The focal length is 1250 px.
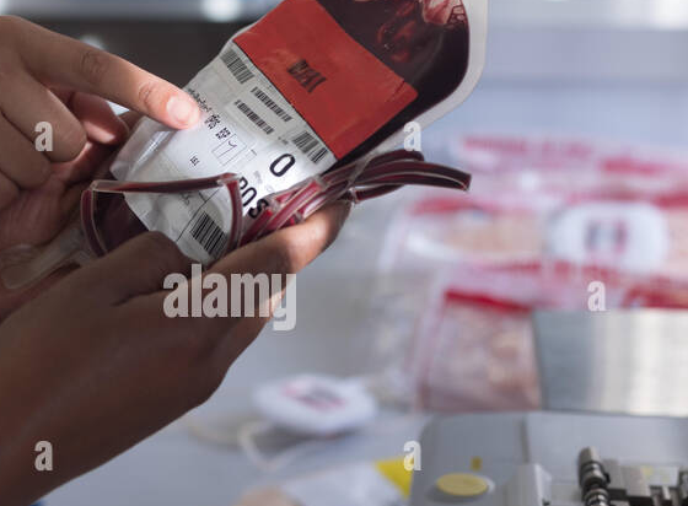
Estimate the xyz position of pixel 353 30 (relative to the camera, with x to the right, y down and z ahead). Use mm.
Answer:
(5, -134, 771)

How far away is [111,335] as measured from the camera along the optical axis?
66cm

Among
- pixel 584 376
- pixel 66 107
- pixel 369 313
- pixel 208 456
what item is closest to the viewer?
pixel 66 107

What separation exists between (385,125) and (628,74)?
1.64 meters

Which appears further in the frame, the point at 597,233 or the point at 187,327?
the point at 597,233

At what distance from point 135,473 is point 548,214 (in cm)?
77

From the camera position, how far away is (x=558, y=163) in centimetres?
196

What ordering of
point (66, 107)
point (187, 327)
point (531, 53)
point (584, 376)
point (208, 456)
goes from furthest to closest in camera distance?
point (531, 53), point (208, 456), point (584, 376), point (66, 107), point (187, 327)

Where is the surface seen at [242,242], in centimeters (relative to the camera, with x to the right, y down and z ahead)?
(-6, -1, 76)

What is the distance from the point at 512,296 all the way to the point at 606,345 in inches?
14.9

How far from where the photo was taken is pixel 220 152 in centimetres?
75

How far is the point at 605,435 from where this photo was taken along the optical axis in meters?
0.88

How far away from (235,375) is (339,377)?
123mm

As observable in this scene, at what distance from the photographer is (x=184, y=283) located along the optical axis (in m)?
0.69

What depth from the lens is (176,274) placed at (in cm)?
71

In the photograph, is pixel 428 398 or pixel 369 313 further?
pixel 369 313

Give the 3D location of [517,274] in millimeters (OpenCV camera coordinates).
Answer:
(205, 27, 1508)

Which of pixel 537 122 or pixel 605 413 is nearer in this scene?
pixel 605 413

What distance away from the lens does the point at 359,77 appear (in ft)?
2.50

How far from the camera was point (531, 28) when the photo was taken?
2.29 metres

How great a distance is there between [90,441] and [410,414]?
736 mm

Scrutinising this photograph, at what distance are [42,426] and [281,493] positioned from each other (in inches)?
22.2

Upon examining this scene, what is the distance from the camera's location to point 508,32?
2.29m
